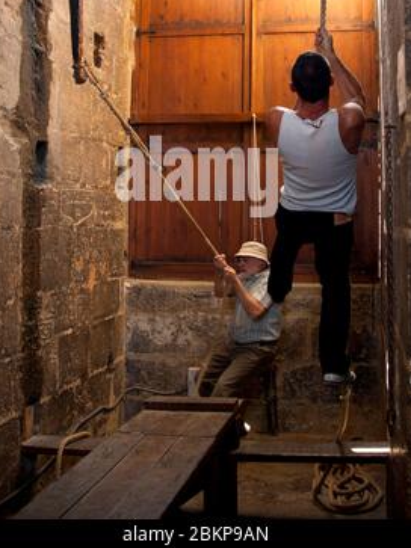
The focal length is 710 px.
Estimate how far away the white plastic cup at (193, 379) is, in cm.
569.5
